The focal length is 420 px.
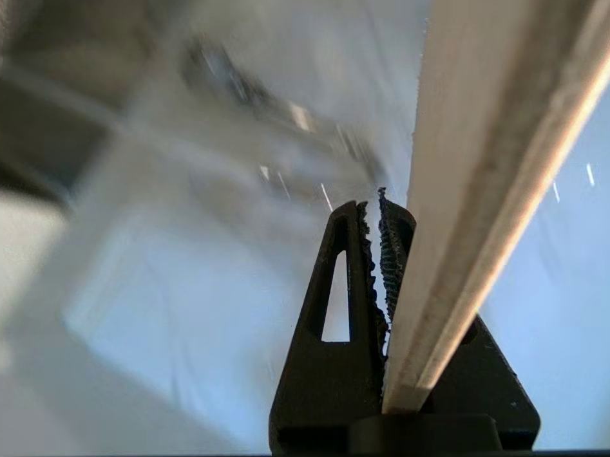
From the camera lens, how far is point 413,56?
617 millimetres

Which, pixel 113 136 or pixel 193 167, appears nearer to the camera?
pixel 113 136

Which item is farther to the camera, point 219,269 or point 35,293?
point 219,269

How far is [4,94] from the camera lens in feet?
1.875

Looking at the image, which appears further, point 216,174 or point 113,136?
point 216,174

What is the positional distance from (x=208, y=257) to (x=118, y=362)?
19.1 cm

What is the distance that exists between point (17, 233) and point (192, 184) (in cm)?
22.9

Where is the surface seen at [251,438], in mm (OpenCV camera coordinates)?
(-71, 280, 557)

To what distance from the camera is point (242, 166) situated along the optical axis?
62.4 cm

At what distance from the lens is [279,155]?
618mm

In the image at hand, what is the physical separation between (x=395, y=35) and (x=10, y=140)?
558mm

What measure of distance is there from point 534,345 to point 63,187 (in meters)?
0.642

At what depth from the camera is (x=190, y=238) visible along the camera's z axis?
61.9 cm

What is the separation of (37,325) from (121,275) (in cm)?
11.6

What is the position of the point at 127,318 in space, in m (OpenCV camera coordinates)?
(-0.253, 0.129, 0.611)

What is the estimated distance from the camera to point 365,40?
633 millimetres

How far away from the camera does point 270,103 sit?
0.587 metres

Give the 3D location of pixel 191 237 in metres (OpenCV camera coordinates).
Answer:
(-0.165, 0.013, 0.619)

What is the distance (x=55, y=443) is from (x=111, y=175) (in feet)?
1.012

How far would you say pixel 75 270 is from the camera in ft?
1.858

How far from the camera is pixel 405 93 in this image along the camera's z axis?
2.010ft
